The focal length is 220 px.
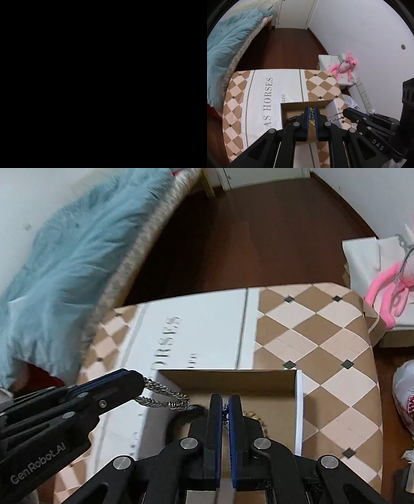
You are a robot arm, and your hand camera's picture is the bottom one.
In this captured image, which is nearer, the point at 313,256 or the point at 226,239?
the point at 313,256

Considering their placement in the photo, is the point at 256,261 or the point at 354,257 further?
the point at 256,261

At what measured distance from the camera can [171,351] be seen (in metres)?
0.38

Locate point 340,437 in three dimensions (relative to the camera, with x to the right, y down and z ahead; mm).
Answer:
(160, 123, 205)

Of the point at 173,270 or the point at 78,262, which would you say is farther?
the point at 173,270

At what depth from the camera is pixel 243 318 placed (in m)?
0.36

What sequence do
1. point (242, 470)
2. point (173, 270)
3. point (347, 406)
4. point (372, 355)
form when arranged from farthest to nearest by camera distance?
point (173, 270), point (372, 355), point (347, 406), point (242, 470)

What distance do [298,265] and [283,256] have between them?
0.370 ft

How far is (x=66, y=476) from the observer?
30.7 cm

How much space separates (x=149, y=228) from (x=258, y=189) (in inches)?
59.54

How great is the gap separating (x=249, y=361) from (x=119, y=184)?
1.85 m

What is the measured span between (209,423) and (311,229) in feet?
4.64

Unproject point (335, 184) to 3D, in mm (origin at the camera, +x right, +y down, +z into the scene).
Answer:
(956, -1198, 1152)

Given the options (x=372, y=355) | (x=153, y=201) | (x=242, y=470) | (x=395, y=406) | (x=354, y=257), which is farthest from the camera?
(x=153, y=201)

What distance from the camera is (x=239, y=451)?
73 millimetres

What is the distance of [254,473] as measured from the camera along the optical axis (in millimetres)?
65

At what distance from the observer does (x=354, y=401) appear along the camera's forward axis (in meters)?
0.22

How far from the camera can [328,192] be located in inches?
53.25

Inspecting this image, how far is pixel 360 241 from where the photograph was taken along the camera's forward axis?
64.8 centimetres

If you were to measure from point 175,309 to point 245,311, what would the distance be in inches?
5.73

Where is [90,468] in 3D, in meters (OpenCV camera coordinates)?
(-0.221, 0.238, 0.302)

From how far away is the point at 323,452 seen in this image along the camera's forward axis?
205 mm

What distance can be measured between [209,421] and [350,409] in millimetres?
224
